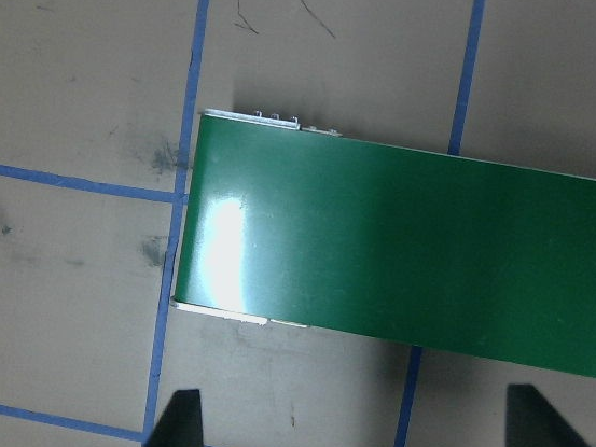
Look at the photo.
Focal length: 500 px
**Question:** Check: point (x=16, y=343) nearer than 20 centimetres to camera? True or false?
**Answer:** False

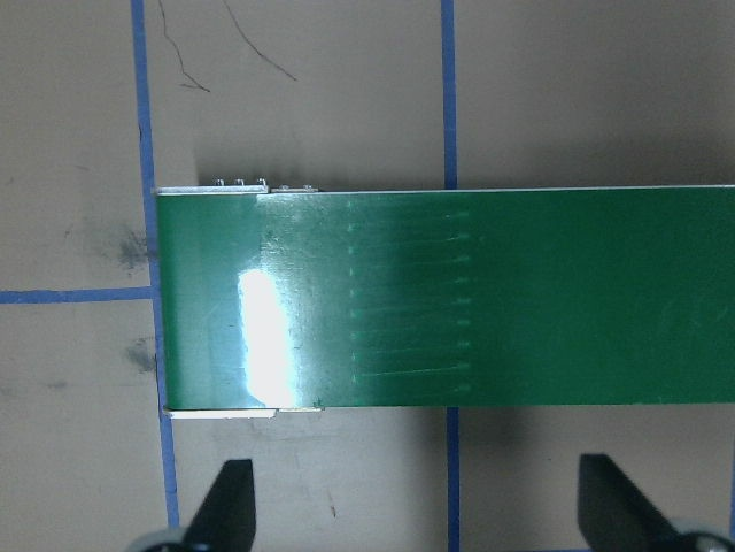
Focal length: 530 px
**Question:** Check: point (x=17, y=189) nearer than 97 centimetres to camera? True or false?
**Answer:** True

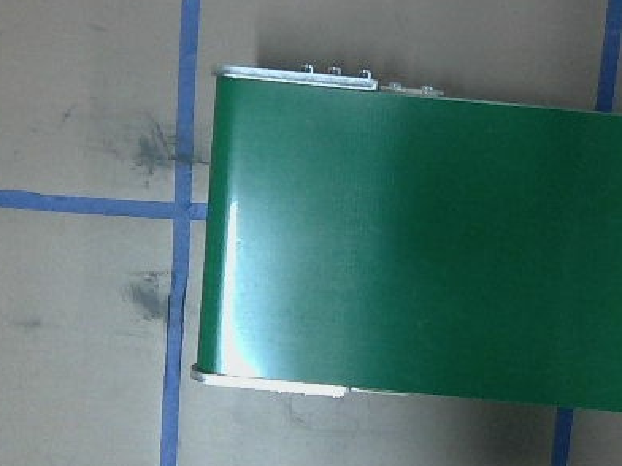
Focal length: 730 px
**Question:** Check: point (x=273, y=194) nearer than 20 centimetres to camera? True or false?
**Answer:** False

